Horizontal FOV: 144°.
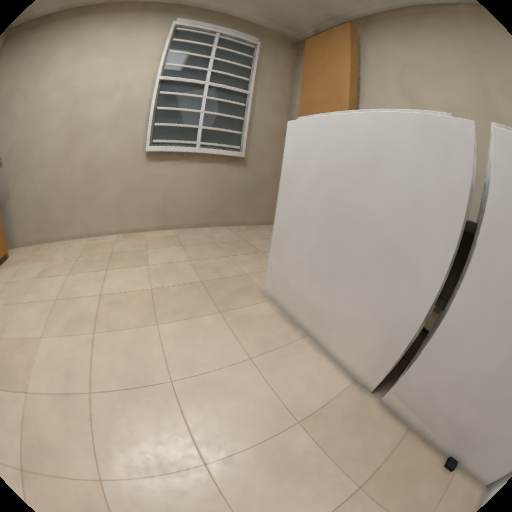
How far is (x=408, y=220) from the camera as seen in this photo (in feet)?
1.426

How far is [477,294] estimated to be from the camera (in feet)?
0.885

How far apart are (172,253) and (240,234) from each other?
0.810m

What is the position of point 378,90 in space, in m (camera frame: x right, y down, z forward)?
(1.043, -1.409, 1.099)

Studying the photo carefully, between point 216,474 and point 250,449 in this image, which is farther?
point 250,449

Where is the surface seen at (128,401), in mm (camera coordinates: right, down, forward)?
(-393, 448, 427)

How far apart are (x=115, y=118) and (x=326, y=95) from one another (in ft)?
6.426

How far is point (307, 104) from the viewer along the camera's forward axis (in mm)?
1615

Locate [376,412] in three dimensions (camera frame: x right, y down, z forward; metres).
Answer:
(0.412, 0.535, 0.463)

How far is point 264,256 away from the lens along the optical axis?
5.313ft

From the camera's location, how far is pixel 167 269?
1230 millimetres

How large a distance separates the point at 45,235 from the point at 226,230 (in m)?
2.015

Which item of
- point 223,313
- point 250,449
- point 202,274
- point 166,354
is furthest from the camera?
point 202,274

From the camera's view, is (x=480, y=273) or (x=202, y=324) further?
(x=202, y=324)

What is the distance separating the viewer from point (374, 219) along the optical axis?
52.9cm

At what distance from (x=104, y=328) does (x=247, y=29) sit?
308.3 cm

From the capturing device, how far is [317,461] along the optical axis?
1.090ft

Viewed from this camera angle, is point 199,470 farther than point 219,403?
No

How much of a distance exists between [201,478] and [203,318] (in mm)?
663

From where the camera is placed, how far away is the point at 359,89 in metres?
1.246

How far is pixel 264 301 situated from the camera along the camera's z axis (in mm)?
1054

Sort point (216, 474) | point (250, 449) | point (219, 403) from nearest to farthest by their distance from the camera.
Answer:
point (216, 474), point (250, 449), point (219, 403)

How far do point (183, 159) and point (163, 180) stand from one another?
0.286 m
